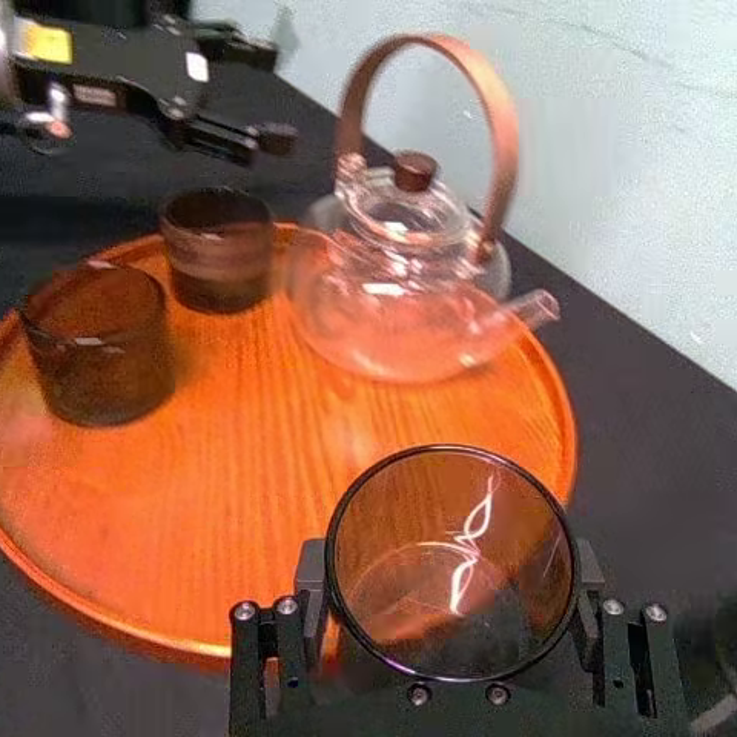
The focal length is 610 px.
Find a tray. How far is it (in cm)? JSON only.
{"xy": [166, 518], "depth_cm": 28.1}
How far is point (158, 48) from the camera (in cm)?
35.9
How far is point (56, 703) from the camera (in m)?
0.219
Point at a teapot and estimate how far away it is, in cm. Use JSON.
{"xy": [398, 277], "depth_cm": 34.2}
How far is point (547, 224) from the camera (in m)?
0.549
